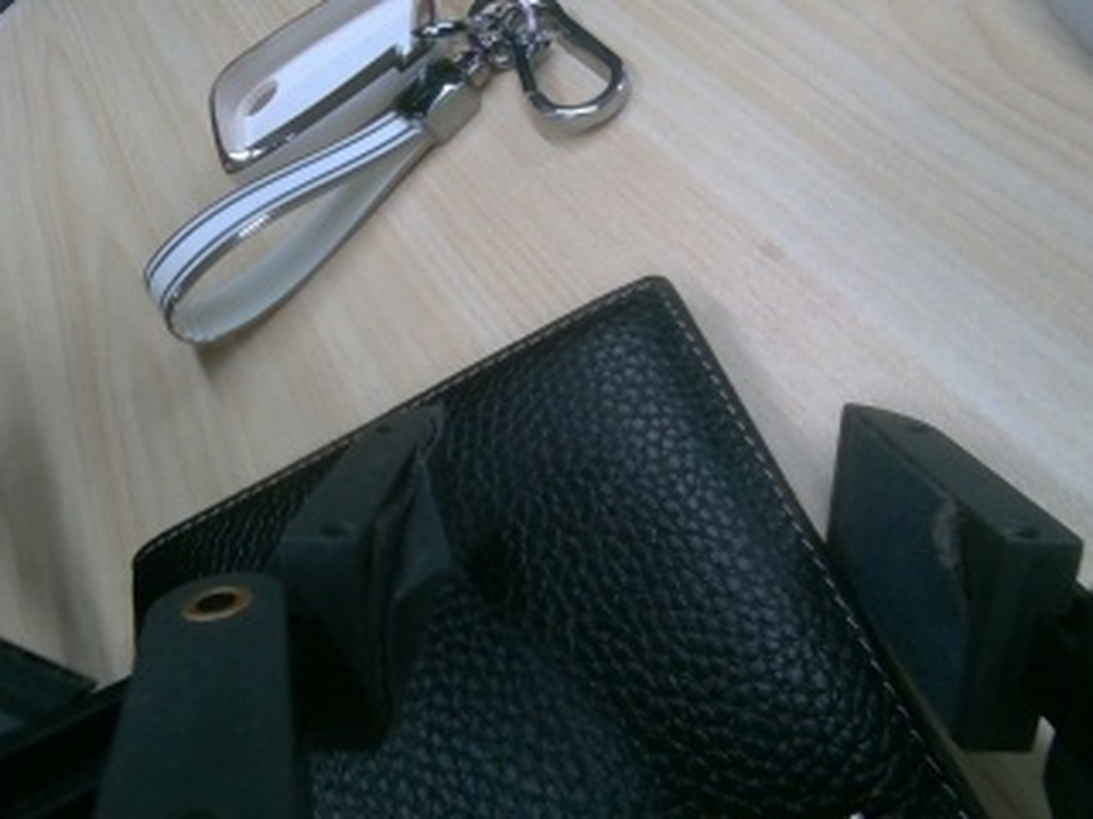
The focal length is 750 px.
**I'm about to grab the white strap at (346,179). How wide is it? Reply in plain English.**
The true width of the white strap at (346,179) is 2.1 cm.

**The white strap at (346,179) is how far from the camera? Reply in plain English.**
In this image, the depth of the white strap at (346,179) is roughly 16.8 cm.

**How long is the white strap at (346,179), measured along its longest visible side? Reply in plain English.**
Judging from the image, the white strap at (346,179) is about 6.9 cm long.

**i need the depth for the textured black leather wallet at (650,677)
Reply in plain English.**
As far as I can tell, the textured black leather wallet at (650,677) is 9.7 cm from the camera.

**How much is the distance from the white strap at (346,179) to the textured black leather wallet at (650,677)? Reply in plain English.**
Measured in 3D, the distance from the white strap at (346,179) to the textured black leather wallet at (650,677) is 12.8 cm.

